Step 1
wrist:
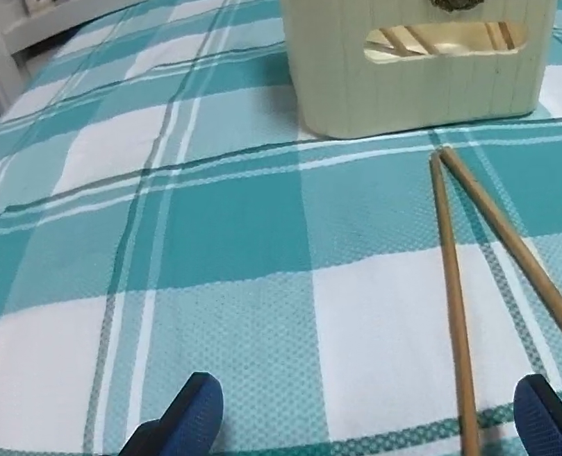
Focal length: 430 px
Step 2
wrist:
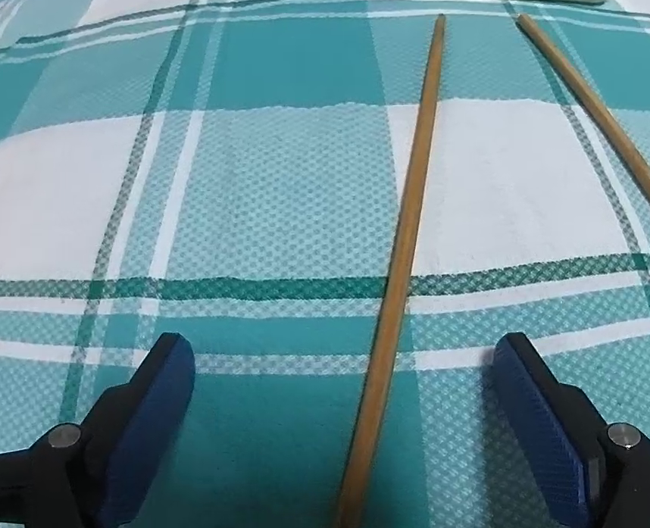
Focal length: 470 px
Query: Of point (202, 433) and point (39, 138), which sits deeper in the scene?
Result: point (39, 138)
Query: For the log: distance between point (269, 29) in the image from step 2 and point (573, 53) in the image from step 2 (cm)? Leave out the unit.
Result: 14.9
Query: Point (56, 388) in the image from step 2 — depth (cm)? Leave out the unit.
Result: 11.7
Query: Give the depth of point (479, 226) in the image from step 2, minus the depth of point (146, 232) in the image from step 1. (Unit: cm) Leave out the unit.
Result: -7.9
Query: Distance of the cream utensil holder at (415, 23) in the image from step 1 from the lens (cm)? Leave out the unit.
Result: 19.3
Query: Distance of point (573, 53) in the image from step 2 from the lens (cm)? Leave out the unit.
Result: 18.7
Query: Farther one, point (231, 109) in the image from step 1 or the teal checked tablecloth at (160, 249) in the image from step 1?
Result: point (231, 109) in the image from step 1
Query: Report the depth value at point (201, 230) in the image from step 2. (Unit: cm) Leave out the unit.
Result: 14.4
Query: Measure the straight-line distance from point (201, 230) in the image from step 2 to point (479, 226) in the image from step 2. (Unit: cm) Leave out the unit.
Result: 8.7
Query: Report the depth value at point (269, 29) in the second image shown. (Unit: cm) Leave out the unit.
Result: 20.3
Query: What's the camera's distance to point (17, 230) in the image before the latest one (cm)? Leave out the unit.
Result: 25.0
